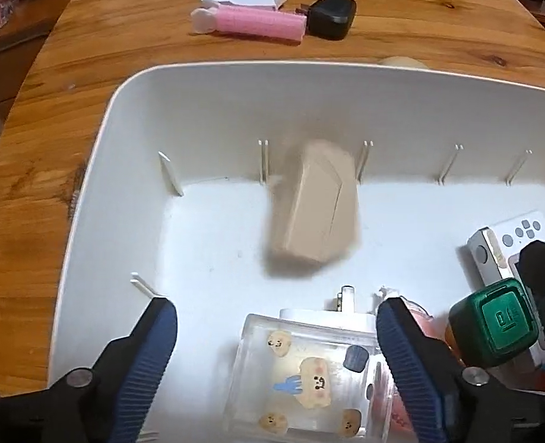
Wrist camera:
At what distance from the camera does the spot at pixel (533, 163) appear?
=> It's roughly 0.207m from the lens.
At what distance from the camera does the spot at pixel (136, 179) appear?
=> It's roughly 0.167m from the lens.
At what distance from the camera does the spot at pixel (97, 425) appear?
=> It's roughly 0.062m from the lens.
At what distance from the camera does the spot at pixel (439, 38) appear?
=> It's roughly 0.310m from the lens.
